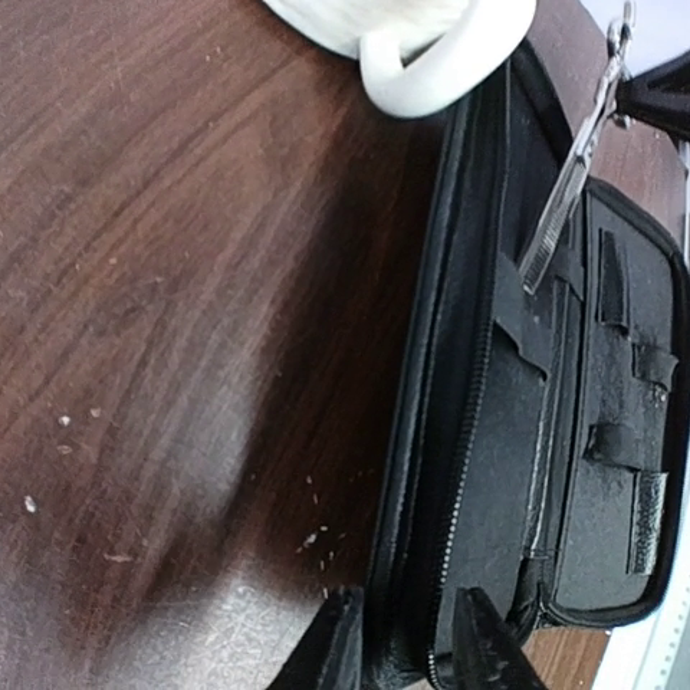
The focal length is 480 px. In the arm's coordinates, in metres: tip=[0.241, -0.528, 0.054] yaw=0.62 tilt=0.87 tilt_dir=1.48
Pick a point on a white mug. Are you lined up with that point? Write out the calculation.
White mug: at (453, 42)
Where the gripper would land, going straight down: (386, 601)
Offset right in the picture ≈ 0.002 m
Offset up in the picture ≈ 0.136 m
Picture right, in the arm's axes = (cos(yaw), sin(yaw)) = (cos(0.62), sin(0.62)) = (0.814, 0.581)
Picture up, in the arm's axes = (-sin(yaw), cos(yaw)) = (-0.581, 0.814)
Move = offset right * picture right + offset up * picture up = 0.002 * (0.814, 0.581) + 0.136 * (-0.581, 0.814) = (-0.077, 0.112) m
Target = tip + move = (0.241, -0.528) + (-0.077, 0.112) = (0.164, -0.416) m
Distance to move = sqrt((-0.077)^2 + 0.112^2) = 0.136 m
Lined up (within 0.02 m)? 0.136 >= 0.02, so no
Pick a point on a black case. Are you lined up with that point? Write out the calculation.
Black case: at (536, 473)
Where the gripper would land, going straight down: (386, 601)
Offset right in the picture ≈ 0.088 m
Offset up in the picture ≈ 0.025 m
Picture right, in the arm's axes = (cos(yaw), sin(yaw)) = (cos(0.62), sin(0.62)) = (0.814, 0.581)
Picture up, in the arm's axes = (-sin(yaw), cos(yaw)) = (-0.581, 0.814)
Move = offset right * picture right + offset up * picture up = 0.088 * (0.814, 0.581) + 0.025 * (-0.581, 0.814) = (0.057, 0.071) m
Target = tip + move = (0.241, -0.528) + (0.057, 0.071) = (0.298, -0.457) m
Distance to move = sqrt(0.057^2 + 0.071^2) = 0.091 m
Lined up (within 0.02 m)? 0.091 >= 0.02, so no
